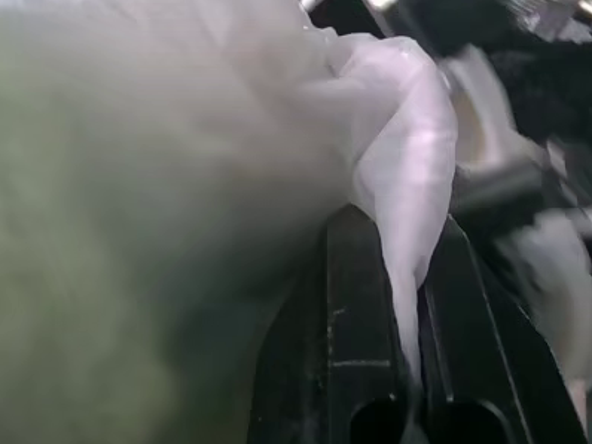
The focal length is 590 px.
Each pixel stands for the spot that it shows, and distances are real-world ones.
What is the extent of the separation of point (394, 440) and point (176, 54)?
0.060 metres

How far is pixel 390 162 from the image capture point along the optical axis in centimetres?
7.7

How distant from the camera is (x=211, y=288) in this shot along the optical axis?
7.9 centimetres

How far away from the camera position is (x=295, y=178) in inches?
3.35

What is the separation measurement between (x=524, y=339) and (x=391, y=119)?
0.118 ft

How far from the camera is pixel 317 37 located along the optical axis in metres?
0.103

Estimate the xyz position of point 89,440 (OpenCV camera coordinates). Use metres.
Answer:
(-0.023, 0.025, 0.069)

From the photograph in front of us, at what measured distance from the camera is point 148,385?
0.073m

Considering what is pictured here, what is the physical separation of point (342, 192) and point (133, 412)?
1.59 inches

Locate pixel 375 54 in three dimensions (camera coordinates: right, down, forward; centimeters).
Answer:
(1.3, -2.8, 9.5)

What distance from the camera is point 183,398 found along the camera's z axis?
76 millimetres

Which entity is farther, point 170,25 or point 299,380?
point 170,25

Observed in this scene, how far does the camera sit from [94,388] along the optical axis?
6.9cm

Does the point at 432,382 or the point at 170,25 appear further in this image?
the point at 170,25

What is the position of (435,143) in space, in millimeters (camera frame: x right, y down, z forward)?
(19, -11, 77)

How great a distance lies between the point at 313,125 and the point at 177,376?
41mm

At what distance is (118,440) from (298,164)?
4.3 centimetres

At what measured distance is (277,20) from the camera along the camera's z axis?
10.1 cm

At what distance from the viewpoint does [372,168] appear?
0.254 feet

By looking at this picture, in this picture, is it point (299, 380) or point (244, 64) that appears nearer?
point (299, 380)
